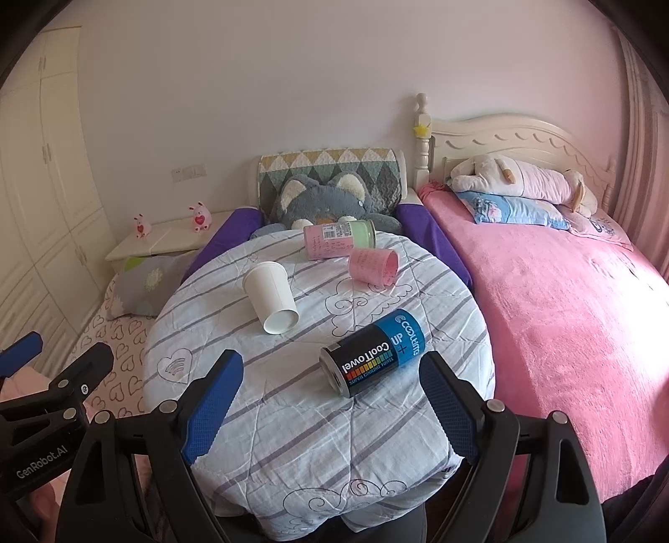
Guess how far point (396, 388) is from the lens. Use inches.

11.1 in

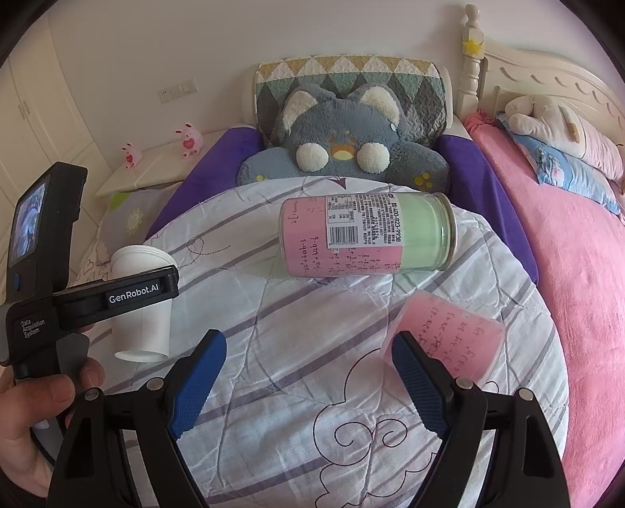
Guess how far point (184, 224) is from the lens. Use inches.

11.4 in

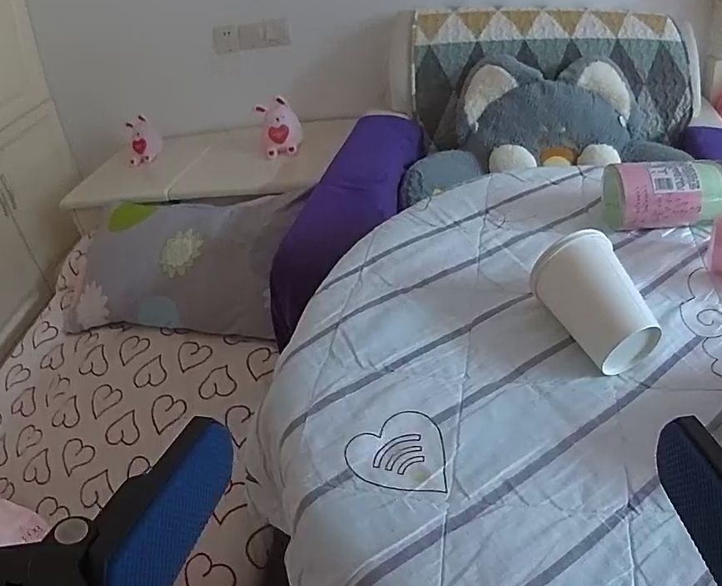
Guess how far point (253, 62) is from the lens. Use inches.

56.4 in

